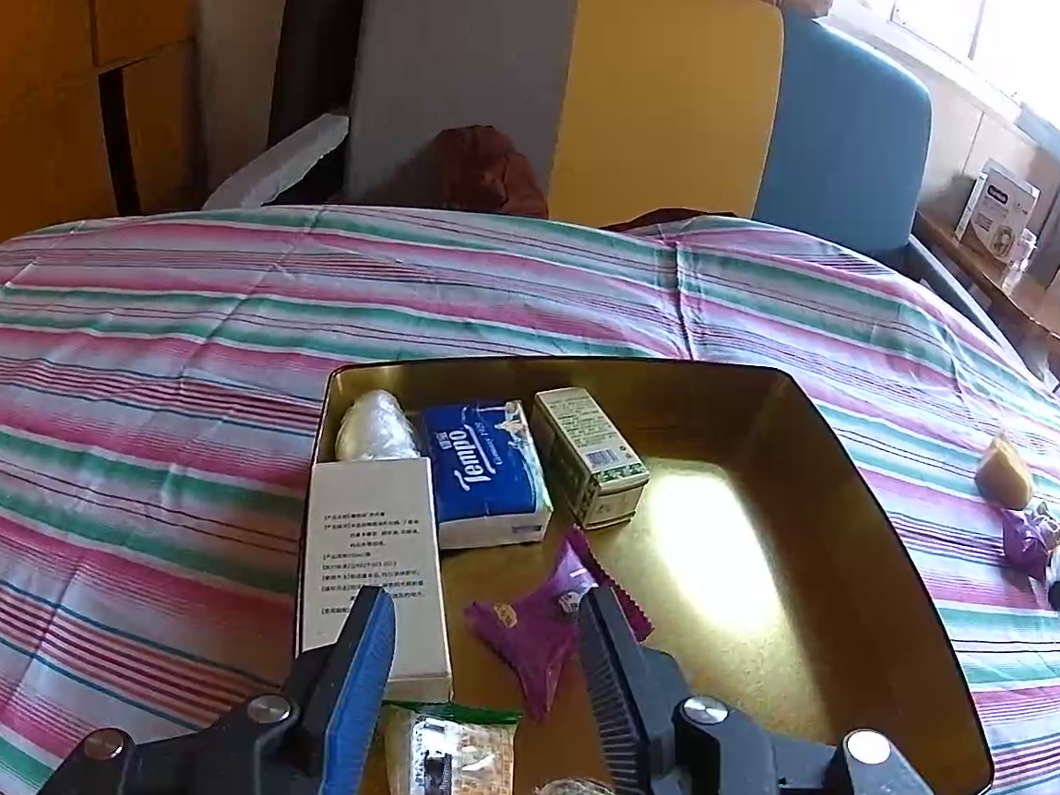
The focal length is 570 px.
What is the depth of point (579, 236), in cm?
51.9
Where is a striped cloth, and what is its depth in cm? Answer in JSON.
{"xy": [48, 482], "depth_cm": 27.6}
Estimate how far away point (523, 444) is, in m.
0.28
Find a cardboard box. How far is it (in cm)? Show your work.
Position in the image: (371, 512)
Endpoints: (302, 586), (440, 579)
Span in pixels = √((440 − 302)² + (586 − 579)²) = 138 px
True span ≈ 5.1 cm
Distance = focal length × true span ÷ span in pixels = 570 × 5.1 ÷ 138 = 21.1 cm
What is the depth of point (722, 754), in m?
0.06
